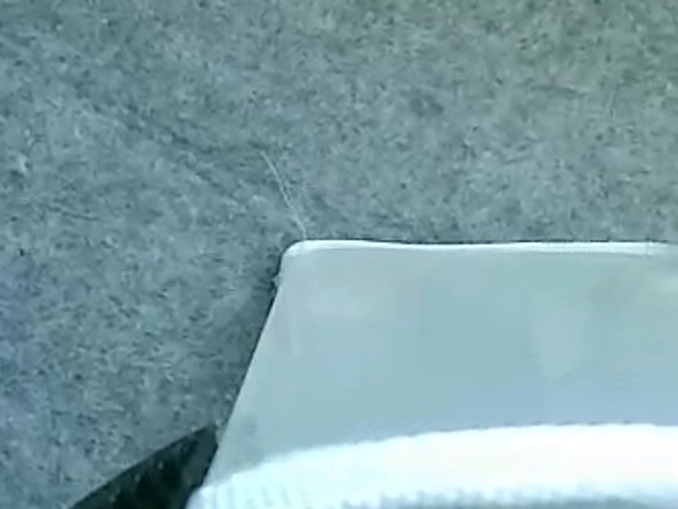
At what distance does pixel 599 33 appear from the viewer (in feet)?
1.131

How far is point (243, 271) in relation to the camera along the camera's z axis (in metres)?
0.311

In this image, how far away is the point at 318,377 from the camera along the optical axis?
0.283 m

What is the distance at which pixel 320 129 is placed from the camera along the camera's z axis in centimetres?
32.5

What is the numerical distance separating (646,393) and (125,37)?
21.0cm

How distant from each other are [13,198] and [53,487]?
0.321ft

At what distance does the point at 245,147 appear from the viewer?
12.60 inches

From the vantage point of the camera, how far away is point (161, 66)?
32.2 centimetres

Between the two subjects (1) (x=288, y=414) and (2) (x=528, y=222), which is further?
(2) (x=528, y=222)

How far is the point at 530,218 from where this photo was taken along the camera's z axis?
329 millimetres

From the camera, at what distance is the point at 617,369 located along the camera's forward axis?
0.295 metres

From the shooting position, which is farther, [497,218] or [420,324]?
[497,218]

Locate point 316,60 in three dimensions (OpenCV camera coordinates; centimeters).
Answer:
(-0.8, -6.8, 33.2)

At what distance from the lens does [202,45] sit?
1.072 ft

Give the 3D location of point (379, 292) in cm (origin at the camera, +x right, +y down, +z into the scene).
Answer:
(1.3, 1.2, 29.9)

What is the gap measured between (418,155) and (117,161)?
104mm

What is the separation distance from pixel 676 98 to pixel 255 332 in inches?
6.75

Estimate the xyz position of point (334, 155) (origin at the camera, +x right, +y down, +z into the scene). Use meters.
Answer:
(-0.002, -0.034, 0.323)

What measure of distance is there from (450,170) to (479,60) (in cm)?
4.1

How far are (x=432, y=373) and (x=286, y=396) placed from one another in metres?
0.046
